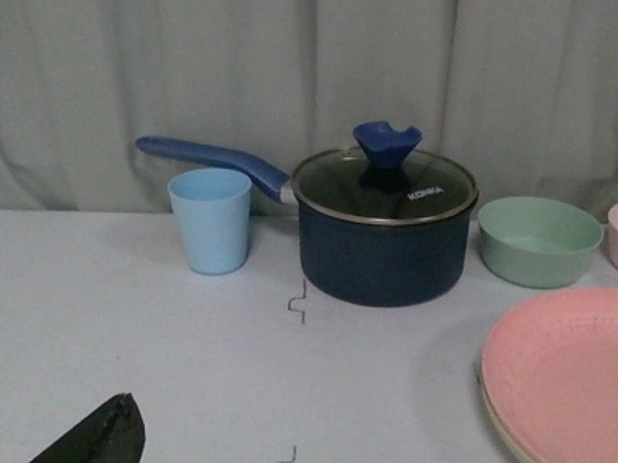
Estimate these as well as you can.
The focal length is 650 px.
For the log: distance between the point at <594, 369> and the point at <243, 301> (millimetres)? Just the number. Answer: 298
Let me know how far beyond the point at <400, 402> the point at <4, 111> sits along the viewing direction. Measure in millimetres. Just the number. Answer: 199
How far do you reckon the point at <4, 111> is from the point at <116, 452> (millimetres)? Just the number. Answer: 654
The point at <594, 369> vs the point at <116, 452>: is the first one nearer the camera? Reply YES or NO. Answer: NO
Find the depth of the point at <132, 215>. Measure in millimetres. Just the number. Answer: 726
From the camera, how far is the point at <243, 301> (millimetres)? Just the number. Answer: 583
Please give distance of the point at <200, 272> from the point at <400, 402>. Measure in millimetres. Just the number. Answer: 246
